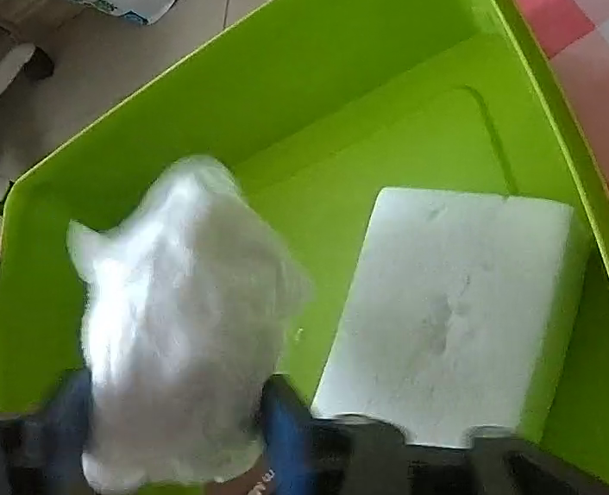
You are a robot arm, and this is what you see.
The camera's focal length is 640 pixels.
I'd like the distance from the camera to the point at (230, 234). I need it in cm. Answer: 13.8 cm.
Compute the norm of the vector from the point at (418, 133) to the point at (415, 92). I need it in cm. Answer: 1.9 cm.
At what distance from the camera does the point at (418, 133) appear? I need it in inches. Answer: 9.9 in.
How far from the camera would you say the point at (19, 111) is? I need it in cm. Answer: 121.1 cm.
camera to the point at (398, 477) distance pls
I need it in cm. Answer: 8.2 cm.
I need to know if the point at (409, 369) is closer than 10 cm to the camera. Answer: No.
